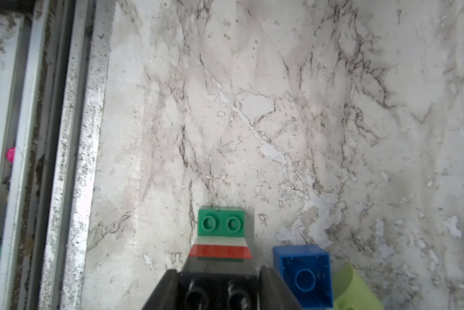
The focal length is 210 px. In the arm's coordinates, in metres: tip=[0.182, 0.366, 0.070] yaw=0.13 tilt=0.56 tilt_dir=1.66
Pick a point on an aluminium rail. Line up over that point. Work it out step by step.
Aluminium rail: pixel (7, 136)
Where the gripper would land: (216, 283)
Error right in the picture ≈ -0.166 m
Error up in the picture ≈ 0.075 m
Picture right, in the arm's axes = (cos(yaw), sin(yaw)) = (cos(0.13), sin(0.13)) = (0.992, 0.130)
Picture up, in the arm's axes = (-sin(yaw), cos(yaw)) = (-0.130, 0.992)
Move = error right × picture right + error up × picture up = -0.166 × (0.992, 0.130) + 0.075 × (-0.130, 0.992) = (-0.174, 0.053) m
Target = tip + move = (0.182, 0.366) + (-0.174, 0.053) = (0.008, 0.419) m
Length of the move = √((-0.174)² + 0.053²) = 0.182 m
Already lined up (within 0.02 m)? 0.182 ≥ 0.02, so no
